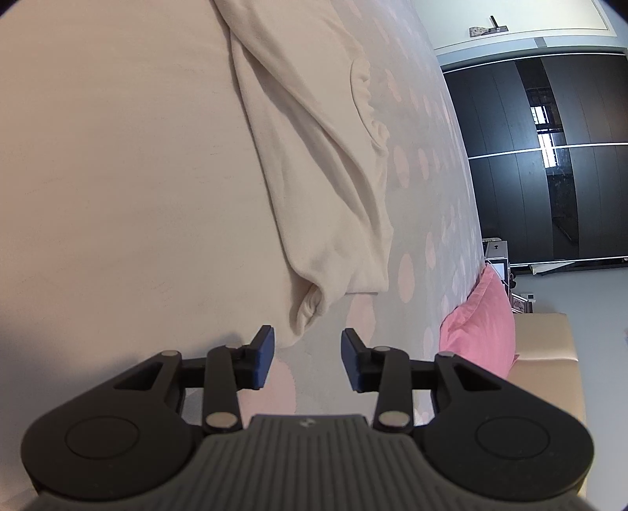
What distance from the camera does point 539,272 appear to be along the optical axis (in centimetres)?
187.7

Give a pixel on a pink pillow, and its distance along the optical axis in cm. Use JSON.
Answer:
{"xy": [481, 318], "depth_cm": 74.2}

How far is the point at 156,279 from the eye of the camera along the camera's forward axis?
0.467ft

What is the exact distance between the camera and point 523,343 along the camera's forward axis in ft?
3.758

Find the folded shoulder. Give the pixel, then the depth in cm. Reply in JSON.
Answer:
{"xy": [314, 302], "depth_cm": 23.0}

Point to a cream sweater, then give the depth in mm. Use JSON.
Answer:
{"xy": [117, 177], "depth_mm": 124}

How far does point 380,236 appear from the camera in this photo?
0.350 metres

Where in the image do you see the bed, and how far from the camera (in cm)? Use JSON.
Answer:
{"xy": [416, 219], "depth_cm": 48.3}

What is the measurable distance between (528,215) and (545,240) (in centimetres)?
25.7

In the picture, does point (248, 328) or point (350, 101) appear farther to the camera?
point (350, 101)

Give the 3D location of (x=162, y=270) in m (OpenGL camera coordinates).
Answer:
(-0.080, -0.003, -0.145)

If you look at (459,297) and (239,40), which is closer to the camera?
(239,40)

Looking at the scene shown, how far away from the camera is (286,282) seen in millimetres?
222

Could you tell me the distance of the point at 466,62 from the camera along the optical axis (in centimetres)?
165.7

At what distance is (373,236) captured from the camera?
34.0cm

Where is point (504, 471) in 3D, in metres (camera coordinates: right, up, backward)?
(0.037, -0.039, -0.036)

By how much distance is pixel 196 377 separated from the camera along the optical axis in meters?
0.087

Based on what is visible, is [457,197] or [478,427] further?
[457,197]

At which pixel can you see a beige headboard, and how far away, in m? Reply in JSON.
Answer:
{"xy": [545, 338], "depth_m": 1.093}

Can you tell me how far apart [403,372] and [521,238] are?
2518mm

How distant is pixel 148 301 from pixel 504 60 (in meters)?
2.660

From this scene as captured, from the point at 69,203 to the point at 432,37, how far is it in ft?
8.688

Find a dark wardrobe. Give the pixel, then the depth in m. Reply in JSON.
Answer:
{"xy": [549, 157], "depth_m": 1.582}
